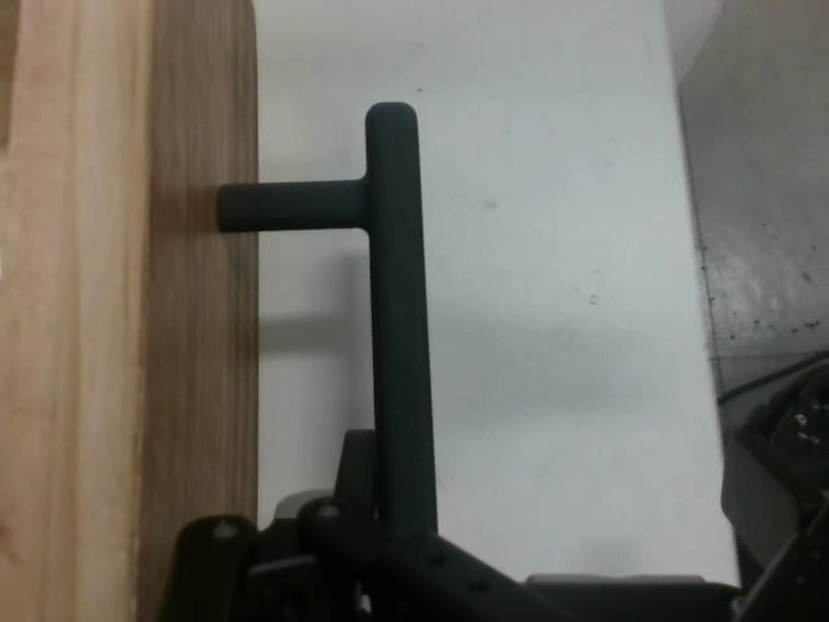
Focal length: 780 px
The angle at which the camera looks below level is 76 deg.
